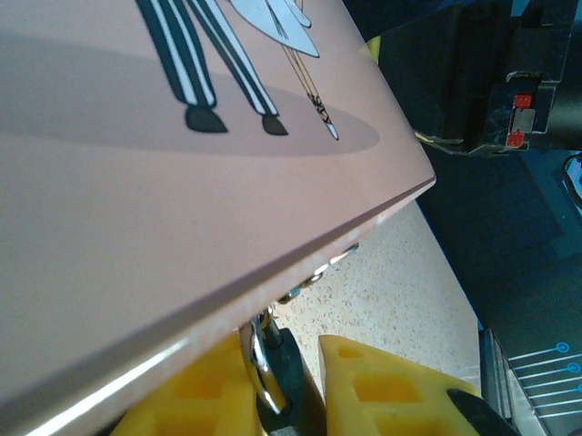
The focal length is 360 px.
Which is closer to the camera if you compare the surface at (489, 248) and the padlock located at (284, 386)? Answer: padlock located at (284, 386)
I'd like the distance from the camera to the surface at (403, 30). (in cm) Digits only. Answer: 16.4
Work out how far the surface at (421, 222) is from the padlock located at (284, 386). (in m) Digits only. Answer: 0.518
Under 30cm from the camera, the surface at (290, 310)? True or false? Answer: True.
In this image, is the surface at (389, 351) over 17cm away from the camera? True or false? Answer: True.
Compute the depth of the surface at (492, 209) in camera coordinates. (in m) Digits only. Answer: 0.594
